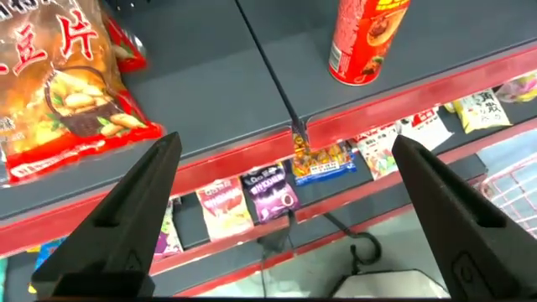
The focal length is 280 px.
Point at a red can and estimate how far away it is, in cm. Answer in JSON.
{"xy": [370, 18], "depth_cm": 26.5}
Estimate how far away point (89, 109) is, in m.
0.294
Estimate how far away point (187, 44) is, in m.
0.402
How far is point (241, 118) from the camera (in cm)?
33.6
